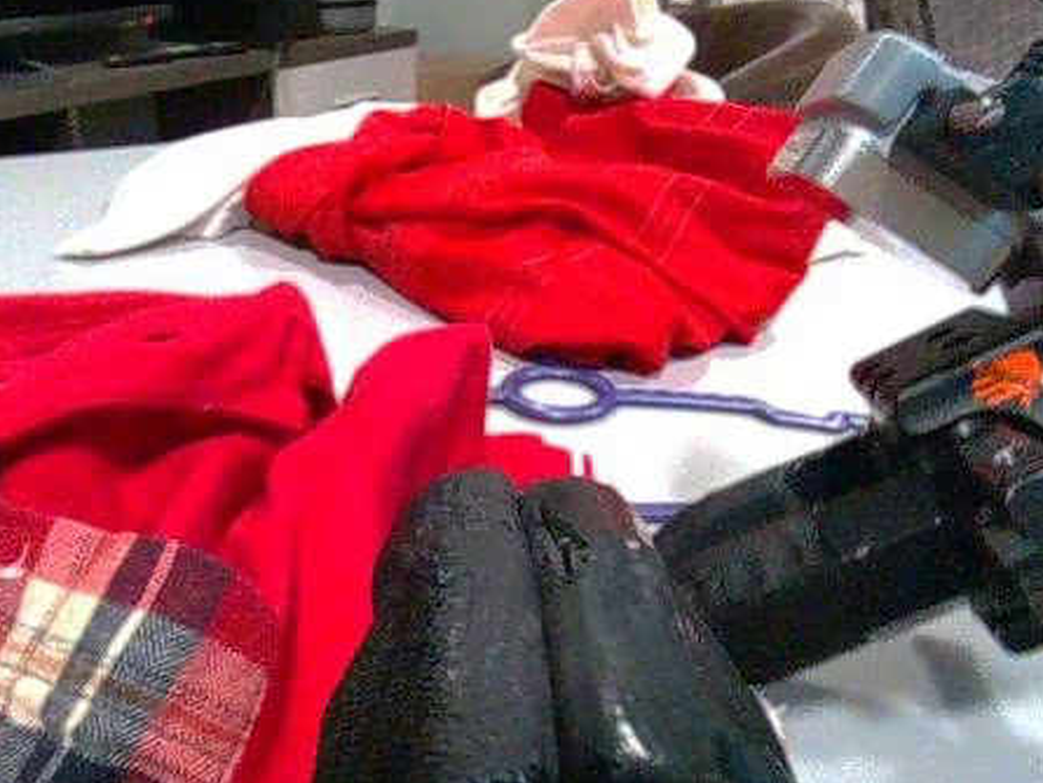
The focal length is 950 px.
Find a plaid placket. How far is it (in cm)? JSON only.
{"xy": [97, 678], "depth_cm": 14.9}
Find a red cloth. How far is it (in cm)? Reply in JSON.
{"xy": [624, 233], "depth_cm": 42.2}
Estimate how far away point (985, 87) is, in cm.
14.9
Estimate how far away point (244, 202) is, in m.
0.542
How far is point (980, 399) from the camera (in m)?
0.168
